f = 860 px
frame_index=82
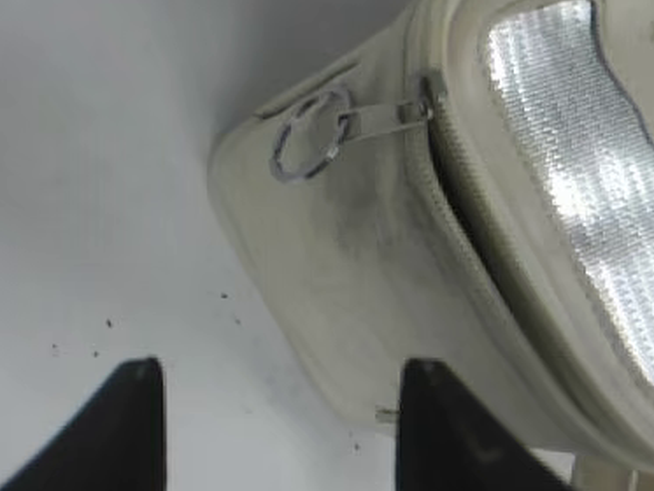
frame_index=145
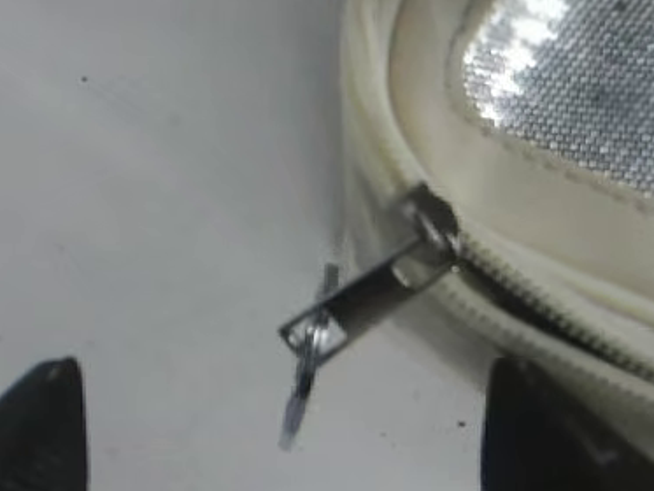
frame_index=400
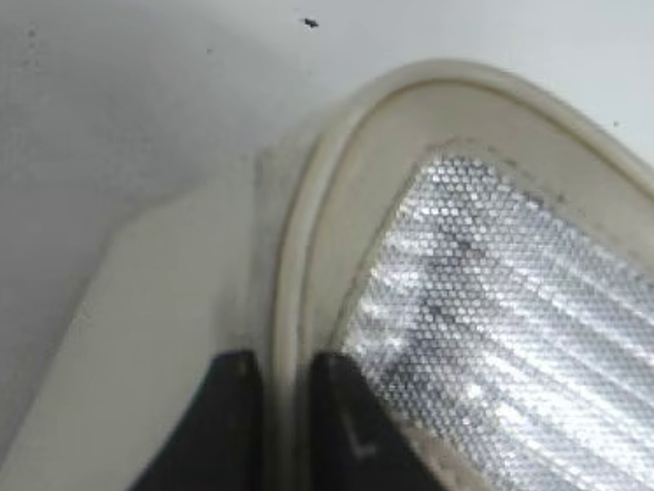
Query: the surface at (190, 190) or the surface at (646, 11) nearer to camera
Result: the surface at (190, 190)
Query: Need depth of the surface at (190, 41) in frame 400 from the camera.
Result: around 25.0 cm
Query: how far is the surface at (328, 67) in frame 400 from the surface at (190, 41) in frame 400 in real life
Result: around 4.5 cm
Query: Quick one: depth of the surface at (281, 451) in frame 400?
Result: around 10.9 cm
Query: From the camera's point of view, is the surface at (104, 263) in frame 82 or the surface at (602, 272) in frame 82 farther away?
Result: the surface at (104, 263) in frame 82
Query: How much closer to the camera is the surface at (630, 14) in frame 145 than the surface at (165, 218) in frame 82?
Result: 19.4 cm
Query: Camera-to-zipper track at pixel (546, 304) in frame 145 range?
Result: around 12.1 cm
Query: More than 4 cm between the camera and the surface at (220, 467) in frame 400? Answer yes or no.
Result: yes
